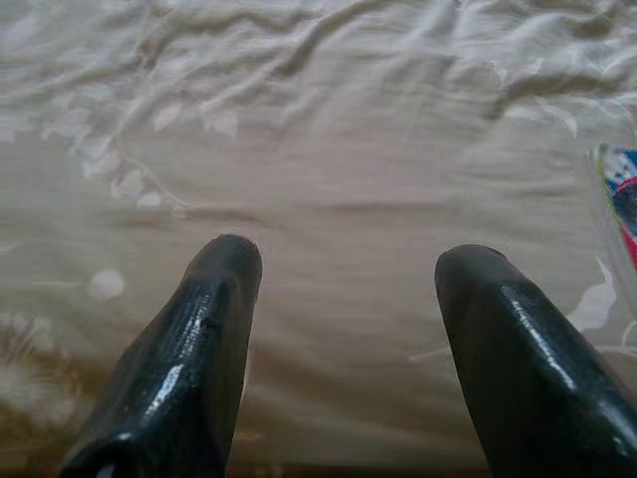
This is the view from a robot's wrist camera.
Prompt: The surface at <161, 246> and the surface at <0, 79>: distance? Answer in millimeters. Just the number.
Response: 202

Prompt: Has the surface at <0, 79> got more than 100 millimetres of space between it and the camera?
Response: Yes.

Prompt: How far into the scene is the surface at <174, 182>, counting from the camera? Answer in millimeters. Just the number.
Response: 279

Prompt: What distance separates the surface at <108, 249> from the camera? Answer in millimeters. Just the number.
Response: 255

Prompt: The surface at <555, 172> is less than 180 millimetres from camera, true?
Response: No.

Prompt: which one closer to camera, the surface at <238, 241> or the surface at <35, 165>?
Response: surface at <238, 241>

